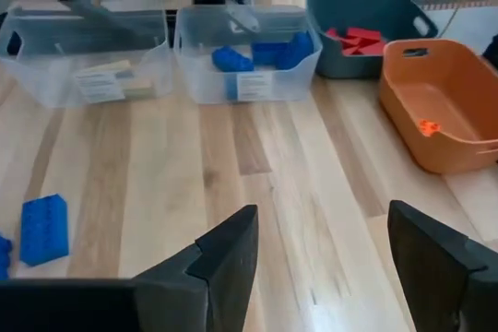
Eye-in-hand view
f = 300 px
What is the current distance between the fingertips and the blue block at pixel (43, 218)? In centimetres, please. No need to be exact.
The blue block at pixel (43, 218) is 32 cm away.
